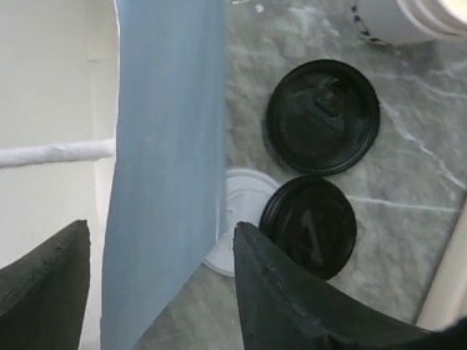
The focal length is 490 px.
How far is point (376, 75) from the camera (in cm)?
40.8
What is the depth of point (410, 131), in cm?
41.4
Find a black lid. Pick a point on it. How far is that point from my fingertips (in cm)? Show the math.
Where the fingertips would meet: pixel (161, 233), depth ≈ 14.9 cm
Black lid: pixel (324, 111), depth ≈ 40.2 cm
Ahead = object depth - fingertip depth = 40.2 - 14.9 = 25.3 cm
Right of the fingertips ≈ 12.4 cm
Down from the fingertips ≈ -6.8 cm
Distance = √(ahead² + right² + down²) = √(25.3² + 12.4² + (-6.8)²) = 29.0 cm
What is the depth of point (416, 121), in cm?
41.3
